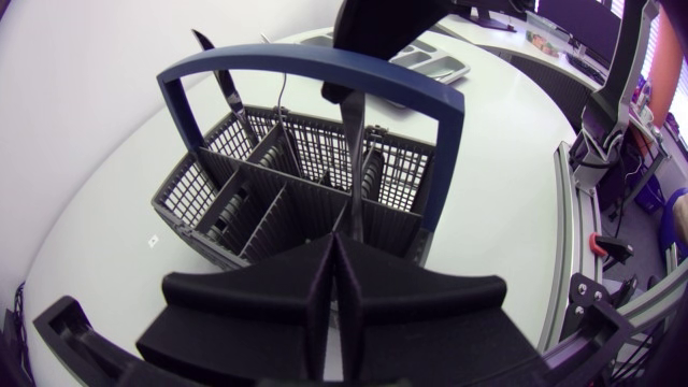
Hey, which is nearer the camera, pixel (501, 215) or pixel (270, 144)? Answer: Pixel (270, 144).
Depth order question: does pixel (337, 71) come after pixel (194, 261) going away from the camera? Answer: No.
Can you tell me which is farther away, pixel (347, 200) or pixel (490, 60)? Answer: Pixel (490, 60).
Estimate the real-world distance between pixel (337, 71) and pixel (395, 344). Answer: Approximately 9.3 centimeters.
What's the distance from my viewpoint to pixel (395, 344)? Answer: Approximately 3.4 centimeters.
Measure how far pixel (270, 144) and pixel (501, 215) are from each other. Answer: Approximately 30.5 centimeters.
